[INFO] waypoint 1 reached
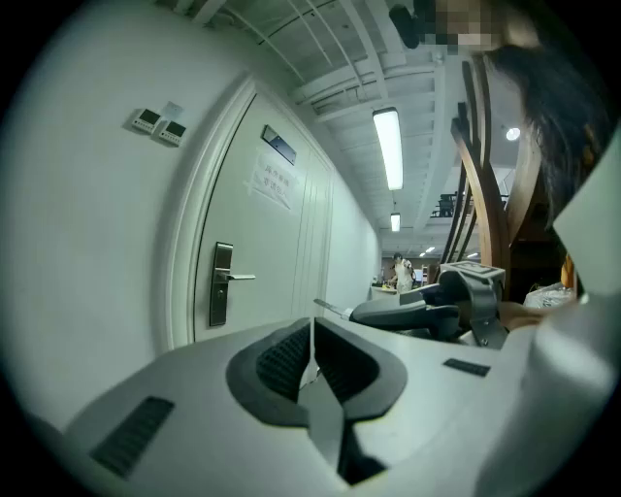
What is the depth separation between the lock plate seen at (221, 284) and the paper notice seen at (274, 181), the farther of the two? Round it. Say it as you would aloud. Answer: twenty-three centimetres
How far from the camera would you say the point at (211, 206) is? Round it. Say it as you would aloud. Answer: forty-six centimetres
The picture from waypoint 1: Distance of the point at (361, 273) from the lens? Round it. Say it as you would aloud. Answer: two hundred thirty-five centimetres
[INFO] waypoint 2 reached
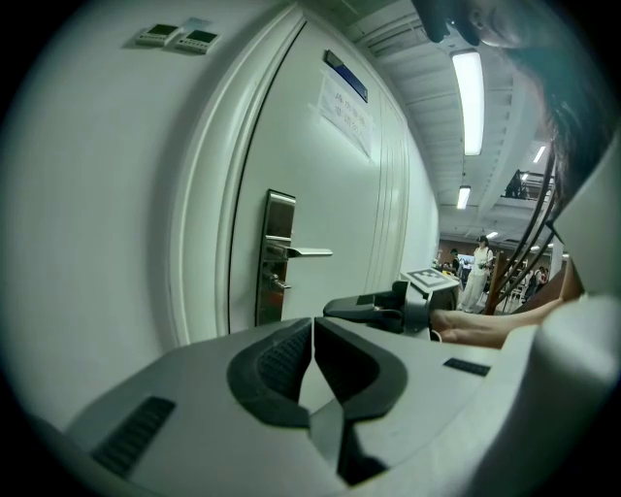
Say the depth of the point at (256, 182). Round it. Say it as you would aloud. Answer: twenty-seven centimetres
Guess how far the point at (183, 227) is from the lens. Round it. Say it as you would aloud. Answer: eighteen centimetres
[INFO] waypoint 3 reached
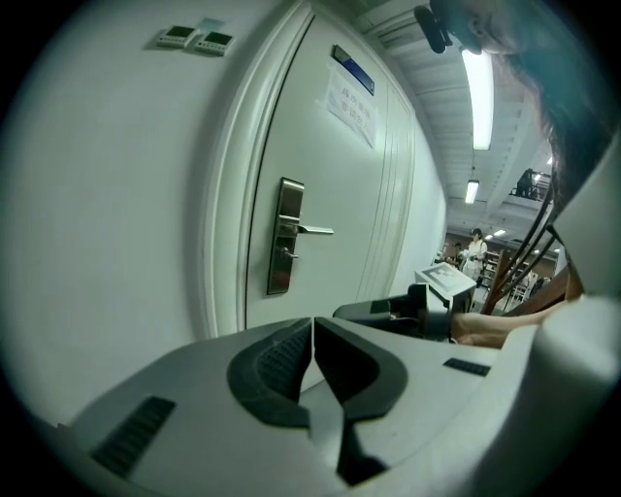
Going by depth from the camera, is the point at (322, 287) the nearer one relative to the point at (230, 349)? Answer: no
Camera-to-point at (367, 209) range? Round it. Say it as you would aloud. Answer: sixty centimetres
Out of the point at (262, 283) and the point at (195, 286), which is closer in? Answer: the point at (195, 286)
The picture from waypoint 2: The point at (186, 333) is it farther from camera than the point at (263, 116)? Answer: no
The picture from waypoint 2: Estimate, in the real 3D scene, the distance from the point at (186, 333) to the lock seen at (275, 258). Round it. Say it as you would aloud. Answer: twenty-three centimetres
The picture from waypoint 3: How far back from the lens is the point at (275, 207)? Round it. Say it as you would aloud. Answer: thirty-six centimetres
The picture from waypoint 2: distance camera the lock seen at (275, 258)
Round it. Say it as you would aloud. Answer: thirty-one centimetres
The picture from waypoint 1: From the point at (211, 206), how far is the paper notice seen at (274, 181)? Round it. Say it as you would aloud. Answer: thirty-seven centimetres
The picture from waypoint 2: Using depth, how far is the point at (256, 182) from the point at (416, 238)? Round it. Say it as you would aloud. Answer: one hundred fifty-one centimetres
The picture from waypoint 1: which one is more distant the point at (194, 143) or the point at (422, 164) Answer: the point at (422, 164)
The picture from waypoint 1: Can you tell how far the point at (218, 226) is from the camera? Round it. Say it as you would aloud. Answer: forty-nine centimetres
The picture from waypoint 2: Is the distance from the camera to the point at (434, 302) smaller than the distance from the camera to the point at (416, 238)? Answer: yes
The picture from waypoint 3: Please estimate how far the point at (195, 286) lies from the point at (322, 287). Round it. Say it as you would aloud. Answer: forty-one centimetres
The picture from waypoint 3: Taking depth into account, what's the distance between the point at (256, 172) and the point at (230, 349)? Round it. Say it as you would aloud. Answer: thirty-five centimetres
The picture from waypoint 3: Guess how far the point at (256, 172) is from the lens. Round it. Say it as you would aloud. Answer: thirty-one centimetres
